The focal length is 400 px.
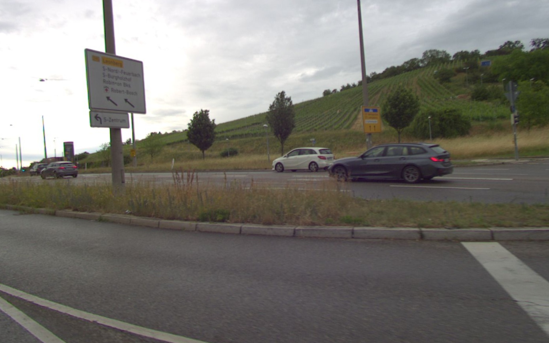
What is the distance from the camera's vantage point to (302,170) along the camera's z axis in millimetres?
25153

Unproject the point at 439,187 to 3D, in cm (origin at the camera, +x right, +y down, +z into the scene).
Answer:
(521, 48, 1290)

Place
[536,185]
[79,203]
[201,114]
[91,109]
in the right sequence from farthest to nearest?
[201,114], [536,185], [91,109], [79,203]

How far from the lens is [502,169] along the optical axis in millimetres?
20518

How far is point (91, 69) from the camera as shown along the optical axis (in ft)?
37.7

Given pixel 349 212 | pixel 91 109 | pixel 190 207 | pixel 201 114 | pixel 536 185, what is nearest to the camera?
pixel 349 212

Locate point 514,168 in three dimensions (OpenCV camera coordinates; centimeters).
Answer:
(1221, -19, 2094)

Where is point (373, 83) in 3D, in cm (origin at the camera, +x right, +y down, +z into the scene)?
(664, -579, 2671)

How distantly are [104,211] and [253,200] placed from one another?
453 cm

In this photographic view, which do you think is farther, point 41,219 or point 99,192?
point 99,192

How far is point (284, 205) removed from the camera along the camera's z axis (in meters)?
8.21

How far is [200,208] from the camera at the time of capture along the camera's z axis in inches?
338

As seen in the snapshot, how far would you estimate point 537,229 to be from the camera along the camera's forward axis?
6089 millimetres

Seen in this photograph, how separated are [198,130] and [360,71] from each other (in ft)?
90.0

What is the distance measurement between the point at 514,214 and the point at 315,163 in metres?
17.2

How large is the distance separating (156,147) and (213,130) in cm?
1195

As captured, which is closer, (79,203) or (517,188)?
(79,203)

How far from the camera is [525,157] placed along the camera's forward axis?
2578 centimetres

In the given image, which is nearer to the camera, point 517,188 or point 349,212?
point 349,212

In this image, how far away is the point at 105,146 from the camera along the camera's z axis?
66726 mm

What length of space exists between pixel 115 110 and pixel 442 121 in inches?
2136

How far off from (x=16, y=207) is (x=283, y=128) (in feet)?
106

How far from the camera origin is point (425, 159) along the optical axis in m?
14.0
